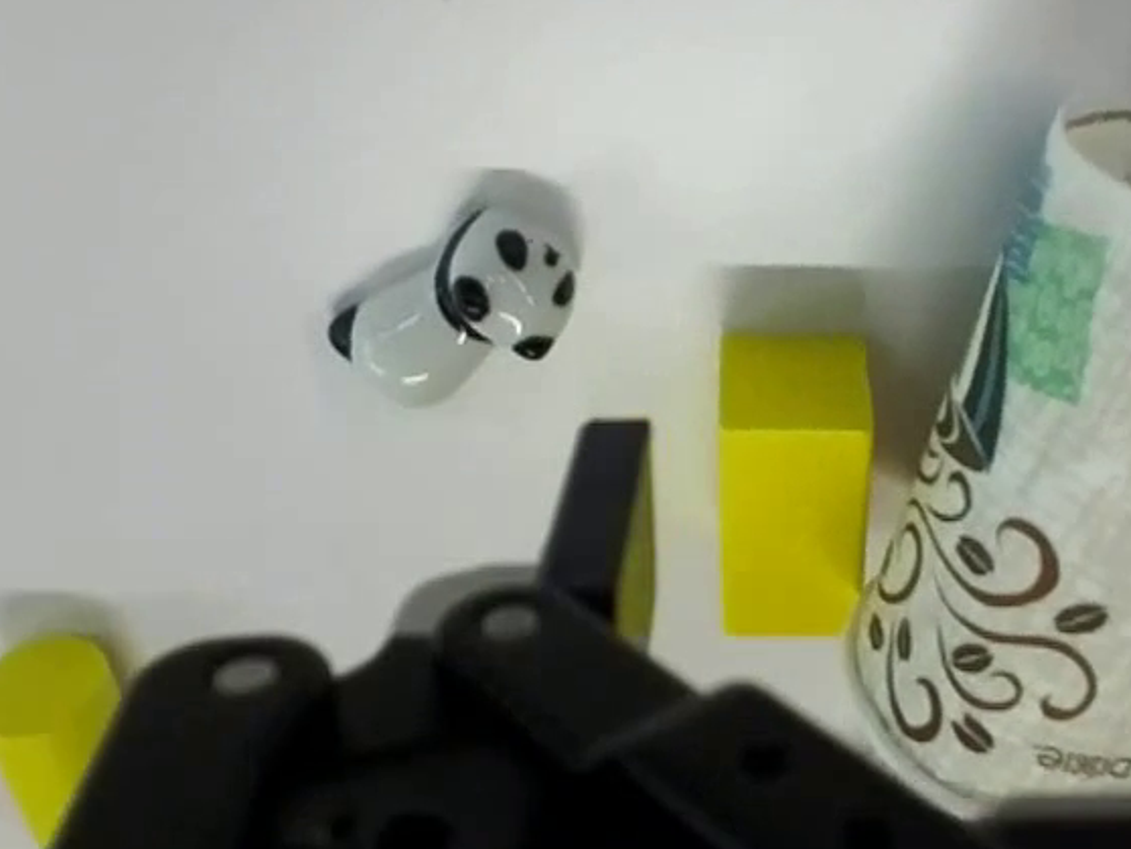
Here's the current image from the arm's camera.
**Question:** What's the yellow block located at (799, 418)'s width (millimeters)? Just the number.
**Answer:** 30

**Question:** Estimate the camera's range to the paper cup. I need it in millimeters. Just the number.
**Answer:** 247

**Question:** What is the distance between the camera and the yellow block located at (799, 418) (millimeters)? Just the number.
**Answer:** 286

